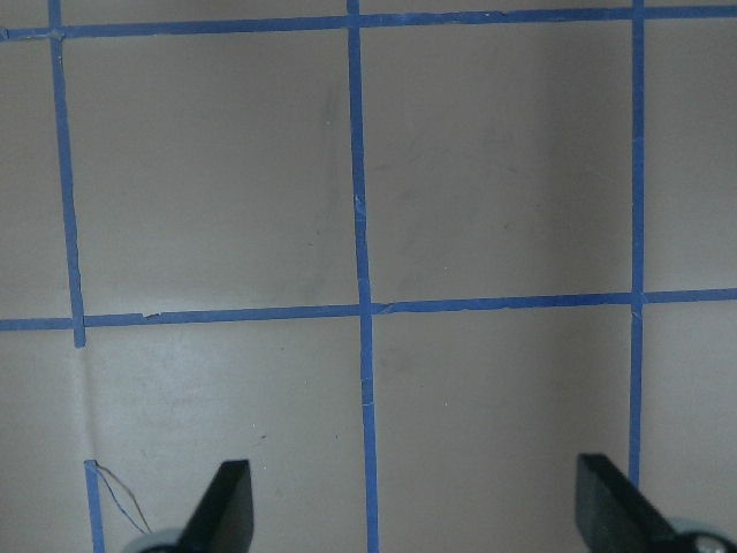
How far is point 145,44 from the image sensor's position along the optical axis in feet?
1.426

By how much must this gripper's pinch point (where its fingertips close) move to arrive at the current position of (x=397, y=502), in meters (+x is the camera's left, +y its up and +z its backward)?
(-0.012, -0.146, -0.321)

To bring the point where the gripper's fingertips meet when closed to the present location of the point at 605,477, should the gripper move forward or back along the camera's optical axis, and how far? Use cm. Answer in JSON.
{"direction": "back", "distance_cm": 3.1}

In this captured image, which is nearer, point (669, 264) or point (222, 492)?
point (222, 492)

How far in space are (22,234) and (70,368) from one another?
0.394 feet

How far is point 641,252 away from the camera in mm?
462

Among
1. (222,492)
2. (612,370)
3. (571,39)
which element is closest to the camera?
(222,492)

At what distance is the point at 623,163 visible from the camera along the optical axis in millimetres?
453

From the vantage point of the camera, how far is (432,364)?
0.468 m

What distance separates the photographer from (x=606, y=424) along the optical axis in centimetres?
47.8

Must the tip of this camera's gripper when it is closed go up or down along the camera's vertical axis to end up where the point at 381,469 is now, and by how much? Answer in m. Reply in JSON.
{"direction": "down", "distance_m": 0.114}

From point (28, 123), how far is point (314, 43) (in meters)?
0.246

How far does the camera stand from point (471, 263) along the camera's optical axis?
460 millimetres

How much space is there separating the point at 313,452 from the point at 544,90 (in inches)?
14.47

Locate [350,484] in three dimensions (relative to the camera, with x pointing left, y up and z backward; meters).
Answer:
(0.018, -0.186, -0.478)

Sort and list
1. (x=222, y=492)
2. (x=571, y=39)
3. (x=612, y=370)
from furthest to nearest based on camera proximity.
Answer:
(x=612, y=370)
(x=571, y=39)
(x=222, y=492)

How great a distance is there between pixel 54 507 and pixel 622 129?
1.948 feet

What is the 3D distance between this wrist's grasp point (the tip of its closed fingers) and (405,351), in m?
0.307

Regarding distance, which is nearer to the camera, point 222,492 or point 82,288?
point 222,492

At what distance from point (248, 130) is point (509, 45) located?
0.227 meters

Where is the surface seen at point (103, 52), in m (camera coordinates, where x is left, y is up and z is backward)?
(0.218, 0.183, -0.435)

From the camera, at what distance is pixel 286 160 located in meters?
0.447

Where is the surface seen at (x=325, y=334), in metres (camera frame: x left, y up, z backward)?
(0.039, -0.050, -0.464)

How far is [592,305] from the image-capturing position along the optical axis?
46.6 centimetres

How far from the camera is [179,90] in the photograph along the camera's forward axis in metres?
0.439

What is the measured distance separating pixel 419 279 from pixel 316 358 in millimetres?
113
